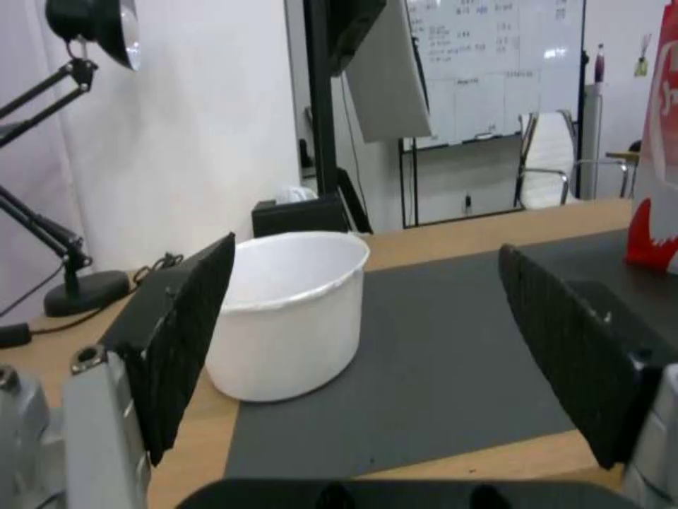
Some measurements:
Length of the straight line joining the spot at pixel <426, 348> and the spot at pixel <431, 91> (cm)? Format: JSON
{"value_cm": 279.5}
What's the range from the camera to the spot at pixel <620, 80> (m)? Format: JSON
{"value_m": 3.154}
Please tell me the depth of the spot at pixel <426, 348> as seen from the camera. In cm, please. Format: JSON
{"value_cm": 40.9}
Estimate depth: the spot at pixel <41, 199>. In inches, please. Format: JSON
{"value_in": 30.3}
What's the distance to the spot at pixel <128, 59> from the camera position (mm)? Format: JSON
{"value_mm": 631}
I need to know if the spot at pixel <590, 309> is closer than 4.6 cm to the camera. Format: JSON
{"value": false}
